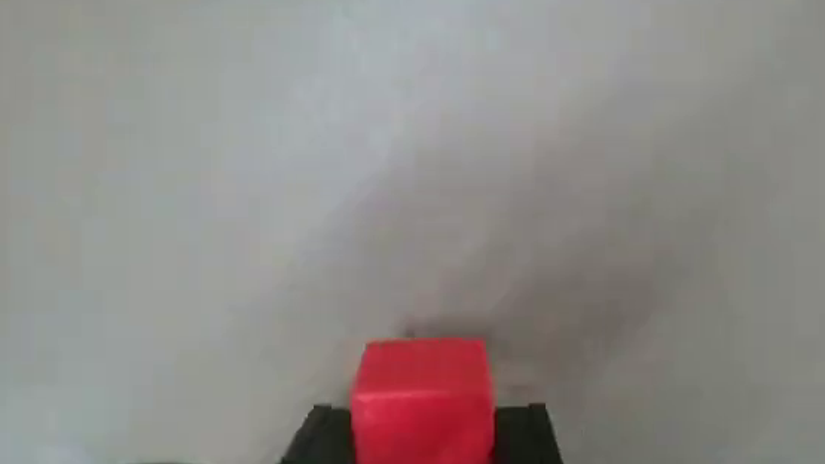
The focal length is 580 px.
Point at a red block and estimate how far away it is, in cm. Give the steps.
Pixel: (424, 406)
Endpoints: (353, 426), (492, 426)
Apparent span = 492 - 353 = 139 px
Physical span ≈ 3.1 cm
Depth = focal length * physical span / apparent span = 580 * 3.1 / 139 = 12.9 cm
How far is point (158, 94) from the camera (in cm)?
18.9
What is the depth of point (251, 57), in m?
0.188
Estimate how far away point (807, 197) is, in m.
0.198
